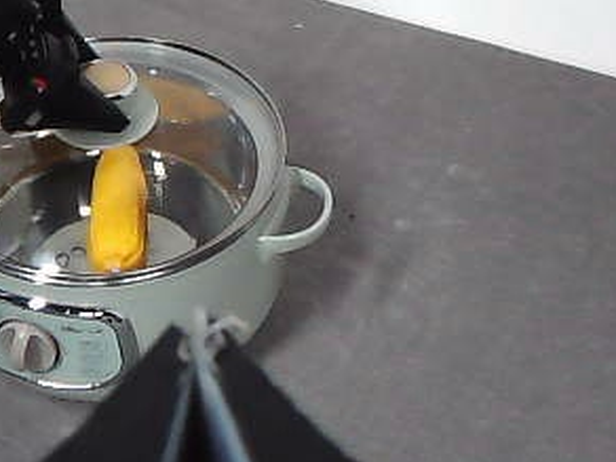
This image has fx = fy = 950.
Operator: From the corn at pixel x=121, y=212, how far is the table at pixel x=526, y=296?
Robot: 31.0 centimetres
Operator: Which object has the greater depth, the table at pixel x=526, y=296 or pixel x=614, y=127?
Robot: pixel x=614, y=127
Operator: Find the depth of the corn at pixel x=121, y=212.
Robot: 62.8 centimetres
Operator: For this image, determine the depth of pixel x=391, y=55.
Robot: 92.5 centimetres
